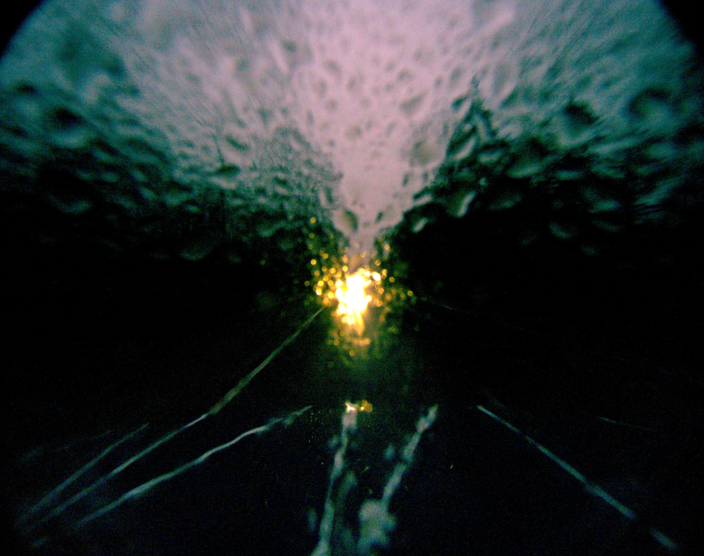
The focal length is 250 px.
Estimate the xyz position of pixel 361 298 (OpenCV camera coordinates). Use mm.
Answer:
(665, 1416, 20200)

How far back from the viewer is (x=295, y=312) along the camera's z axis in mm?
13379

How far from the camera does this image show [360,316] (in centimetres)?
1077

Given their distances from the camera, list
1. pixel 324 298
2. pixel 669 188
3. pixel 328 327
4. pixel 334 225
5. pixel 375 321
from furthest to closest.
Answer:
pixel 334 225, pixel 324 298, pixel 669 188, pixel 375 321, pixel 328 327

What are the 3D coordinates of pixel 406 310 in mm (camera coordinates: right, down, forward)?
(2664, 1500, 12324)

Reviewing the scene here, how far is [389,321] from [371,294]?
15038 millimetres

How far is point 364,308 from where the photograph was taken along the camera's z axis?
43.7 ft

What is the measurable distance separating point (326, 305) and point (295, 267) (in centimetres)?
2726

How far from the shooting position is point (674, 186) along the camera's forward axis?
46.8 ft

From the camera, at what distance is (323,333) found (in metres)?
7.59

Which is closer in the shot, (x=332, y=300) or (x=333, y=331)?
(x=333, y=331)

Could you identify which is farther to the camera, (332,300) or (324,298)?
(324,298)

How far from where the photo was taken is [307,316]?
11.4 m

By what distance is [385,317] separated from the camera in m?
10.2

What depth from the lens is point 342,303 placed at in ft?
55.1

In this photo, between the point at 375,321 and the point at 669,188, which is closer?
the point at 375,321

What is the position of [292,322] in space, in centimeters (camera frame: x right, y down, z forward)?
(-248, 170, 1013)

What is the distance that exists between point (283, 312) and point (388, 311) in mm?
5606

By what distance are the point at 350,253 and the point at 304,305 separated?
197ft

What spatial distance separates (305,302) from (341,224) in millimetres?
24926

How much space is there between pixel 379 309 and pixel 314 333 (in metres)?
6.14

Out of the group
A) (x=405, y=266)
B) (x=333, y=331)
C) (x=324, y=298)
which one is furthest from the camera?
(x=405, y=266)

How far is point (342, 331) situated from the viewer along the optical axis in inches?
308
